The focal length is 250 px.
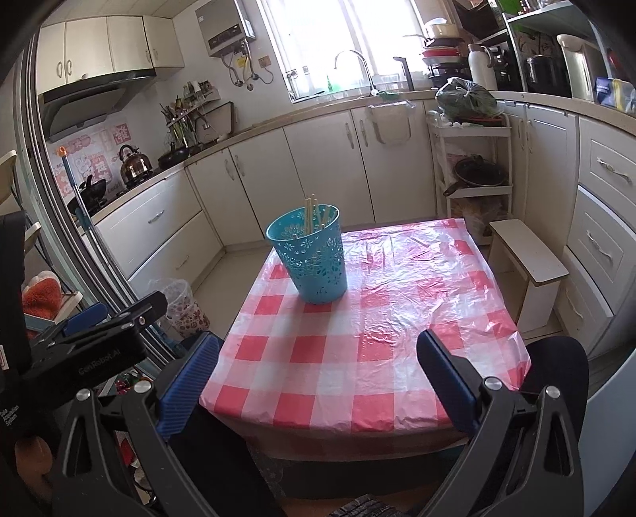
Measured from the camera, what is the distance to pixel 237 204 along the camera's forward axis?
151.6 centimetres

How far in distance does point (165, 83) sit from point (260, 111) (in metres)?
1.04

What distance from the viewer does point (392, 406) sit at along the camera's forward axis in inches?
10.67

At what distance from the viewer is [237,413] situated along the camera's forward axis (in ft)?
1.03

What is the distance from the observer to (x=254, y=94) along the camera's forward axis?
1.50 m

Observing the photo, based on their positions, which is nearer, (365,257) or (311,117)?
(365,257)

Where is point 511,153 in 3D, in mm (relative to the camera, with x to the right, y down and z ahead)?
(878, -513, 754)

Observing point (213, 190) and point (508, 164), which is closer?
point (508, 164)

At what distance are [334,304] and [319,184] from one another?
3.323 ft

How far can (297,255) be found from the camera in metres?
0.40

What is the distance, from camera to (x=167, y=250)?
1.26 m

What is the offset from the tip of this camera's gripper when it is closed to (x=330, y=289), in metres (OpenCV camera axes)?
(0.022, 0.006, 0.328)

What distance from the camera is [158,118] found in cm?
152.6

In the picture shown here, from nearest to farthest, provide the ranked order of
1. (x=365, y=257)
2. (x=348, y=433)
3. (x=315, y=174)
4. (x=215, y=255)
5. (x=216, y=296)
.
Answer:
(x=348, y=433)
(x=365, y=257)
(x=315, y=174)
(x=216, y=296)
(x=215, y=255)

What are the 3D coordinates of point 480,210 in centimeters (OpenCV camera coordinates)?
(78.2, -27.0, 96.8)

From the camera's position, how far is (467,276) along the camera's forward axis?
0.41 metres

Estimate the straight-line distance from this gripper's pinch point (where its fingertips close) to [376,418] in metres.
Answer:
0.22

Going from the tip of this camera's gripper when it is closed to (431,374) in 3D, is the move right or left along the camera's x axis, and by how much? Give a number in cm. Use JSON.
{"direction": "right", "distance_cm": 5.0}

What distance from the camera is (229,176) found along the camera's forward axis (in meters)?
1.40

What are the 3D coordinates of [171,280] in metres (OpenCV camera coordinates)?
(-0.773, 0.076, 1.125)

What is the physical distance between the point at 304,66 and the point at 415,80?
2.651 ft

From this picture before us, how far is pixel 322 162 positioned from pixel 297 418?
48.36 inches

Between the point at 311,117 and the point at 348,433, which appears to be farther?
the point at 311,117

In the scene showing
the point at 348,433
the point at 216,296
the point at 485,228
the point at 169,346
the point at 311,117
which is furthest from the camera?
the point at 216,296

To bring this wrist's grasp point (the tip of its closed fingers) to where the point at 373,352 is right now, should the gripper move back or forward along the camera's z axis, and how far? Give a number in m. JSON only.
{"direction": "forward", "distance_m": 0.226}

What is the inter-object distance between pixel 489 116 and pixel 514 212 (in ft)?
1.57

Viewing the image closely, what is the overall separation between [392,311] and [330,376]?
0.16m
